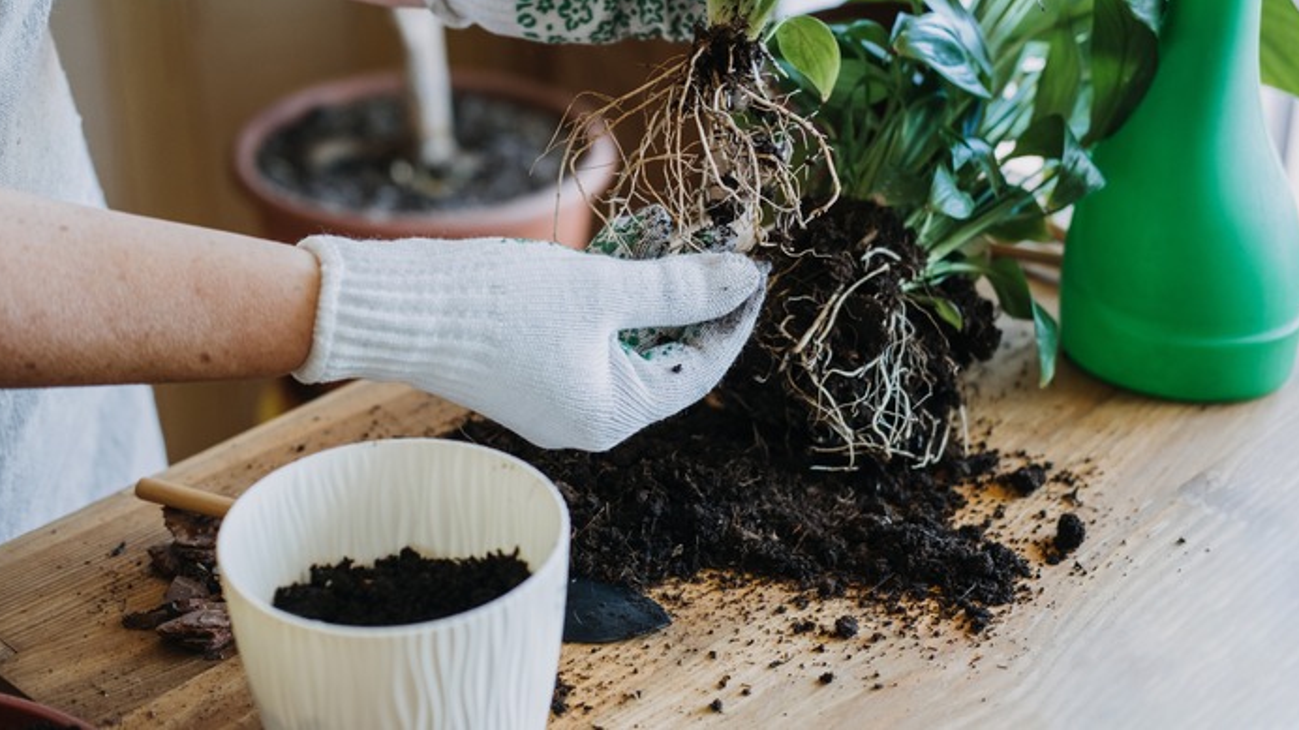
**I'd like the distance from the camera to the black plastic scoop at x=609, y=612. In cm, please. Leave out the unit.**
88.8

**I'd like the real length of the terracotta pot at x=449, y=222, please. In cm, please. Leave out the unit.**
27.1

